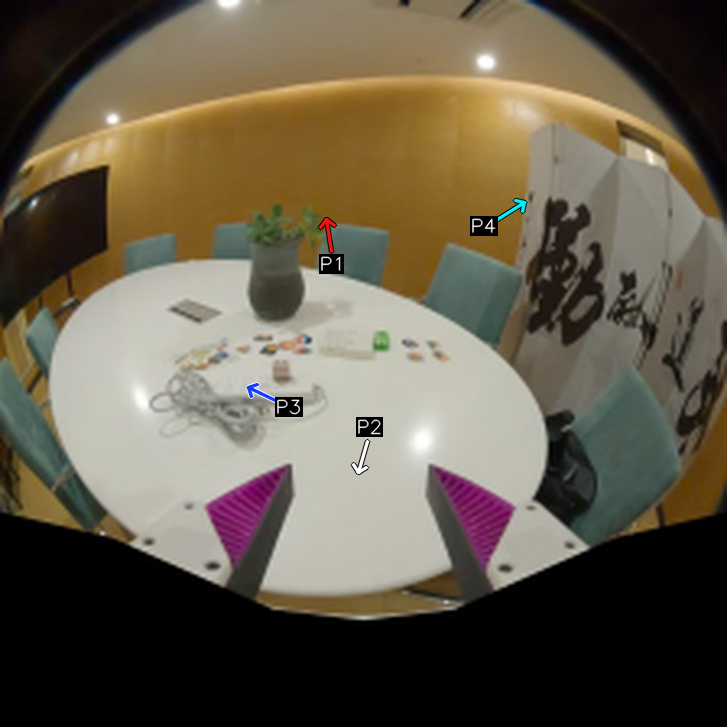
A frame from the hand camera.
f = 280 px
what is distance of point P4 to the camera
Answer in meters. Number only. 1.89
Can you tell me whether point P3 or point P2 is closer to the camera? point P2
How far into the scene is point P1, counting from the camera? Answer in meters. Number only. 2.90
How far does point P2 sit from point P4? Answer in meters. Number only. 2.55
